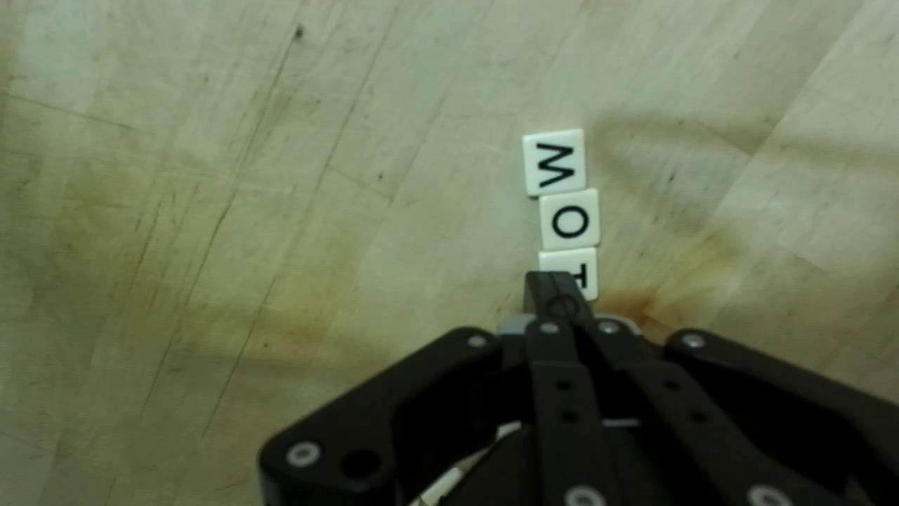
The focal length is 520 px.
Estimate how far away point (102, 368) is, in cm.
18.6
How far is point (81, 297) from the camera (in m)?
0.18
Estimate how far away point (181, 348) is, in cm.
18.3
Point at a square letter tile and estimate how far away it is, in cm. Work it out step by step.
Position in the image: (553, 148)
Edges: (551, 132), (558, 192)
Size in the image = sqrt((558 - 551)^2 + (192 - 132)^2) = 60 px
Real size: about 1.9 cm
Distance = focal length * real size / size in the image = 520 * 1.9 / 60 = 16.5 cm
